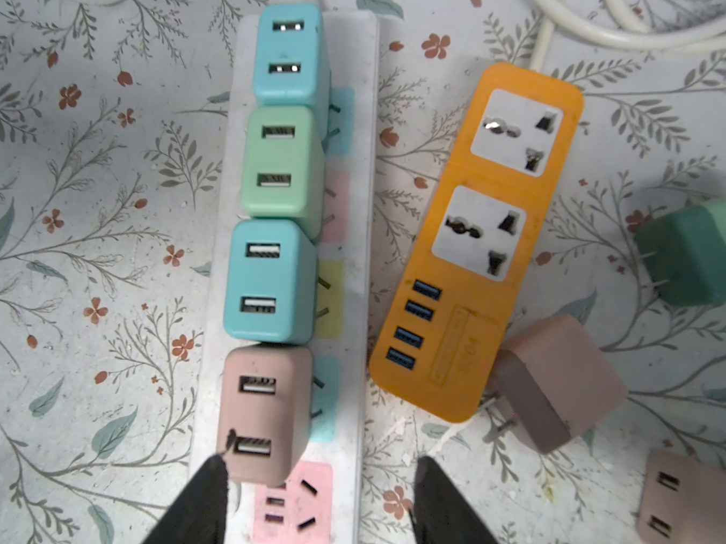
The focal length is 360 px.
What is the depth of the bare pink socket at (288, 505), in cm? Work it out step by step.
Actual size ≈ 3.4 cm
Opposite edges: (254, 501), (331, 511)
Size in pixels = √((331 − 254)² + (511 − 501)²) = 78 px
Depth = focal length × actual size ÷ size in pixels = 360 × 3.4 ÷ 78 = 15.7 cm
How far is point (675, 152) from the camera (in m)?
0.193
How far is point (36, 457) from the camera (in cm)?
20.2
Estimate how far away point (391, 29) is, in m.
0.223
